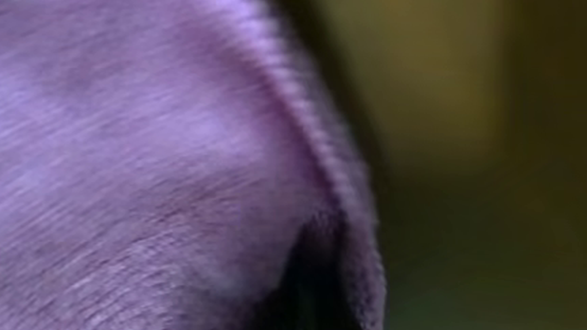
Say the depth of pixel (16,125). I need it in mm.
Maybe 92 mm.
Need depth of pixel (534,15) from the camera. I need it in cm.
Depth: 8.5 cm.
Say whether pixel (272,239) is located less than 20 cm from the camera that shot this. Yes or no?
Yes.
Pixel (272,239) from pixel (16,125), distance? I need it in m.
Roughly 0.059 m in a straight line.
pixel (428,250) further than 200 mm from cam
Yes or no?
No.
